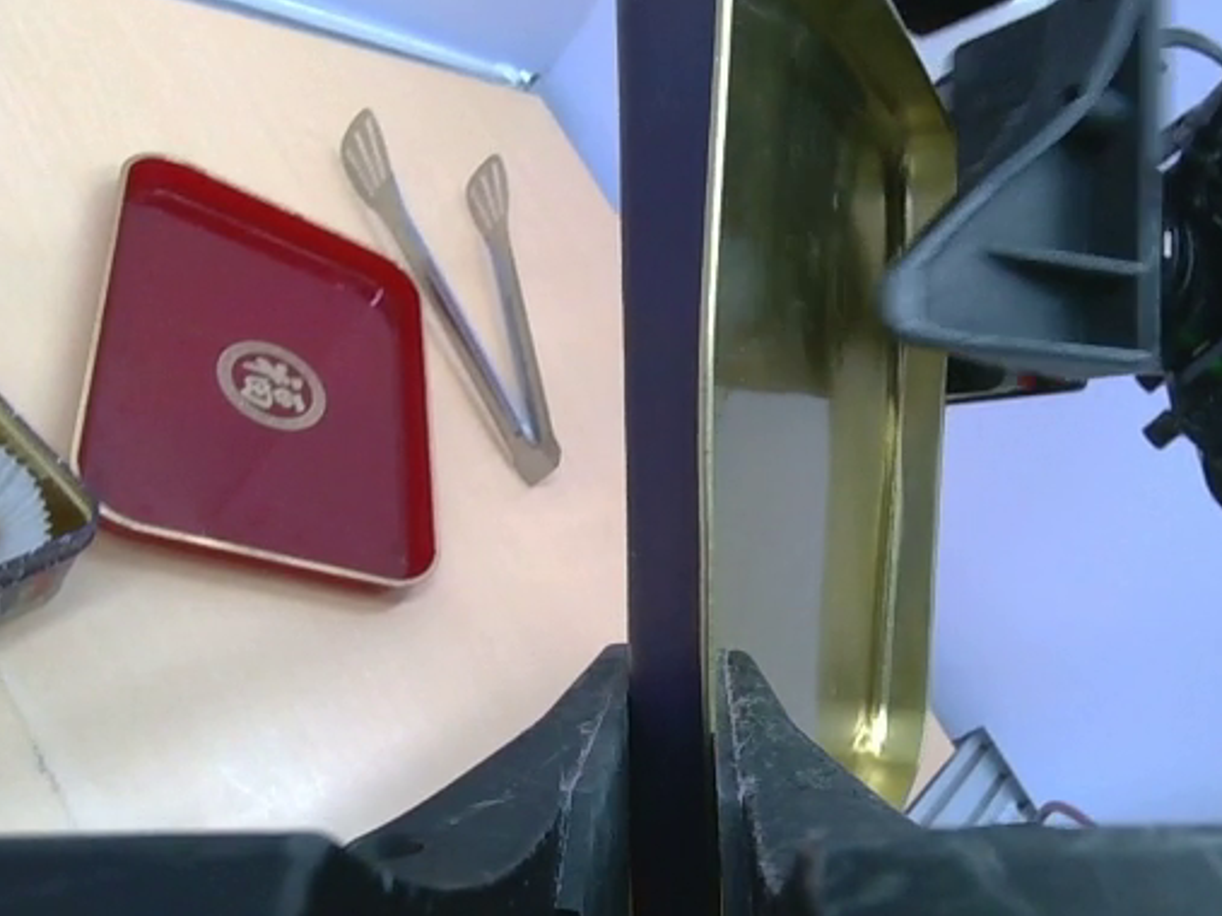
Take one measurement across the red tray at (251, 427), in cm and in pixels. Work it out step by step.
Actual size: about 16.5 cm
Edges: (98, 341), (425, 401)
Size in the image = sqrt((425 - 98)^2 + (401 - 341)^2) = 332 px
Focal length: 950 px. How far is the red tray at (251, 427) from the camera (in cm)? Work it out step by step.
Depth = focal length * actual size / size in the image = 950 * 16.5 / 332 = 47.2 cm
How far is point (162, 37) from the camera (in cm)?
56.3
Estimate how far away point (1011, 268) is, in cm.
21.1
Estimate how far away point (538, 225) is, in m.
0.752
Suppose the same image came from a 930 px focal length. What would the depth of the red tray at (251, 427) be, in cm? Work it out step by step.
Depth = focal length * actual size / size in the image = 930 * 16.5 / 332 = 46.2 cm
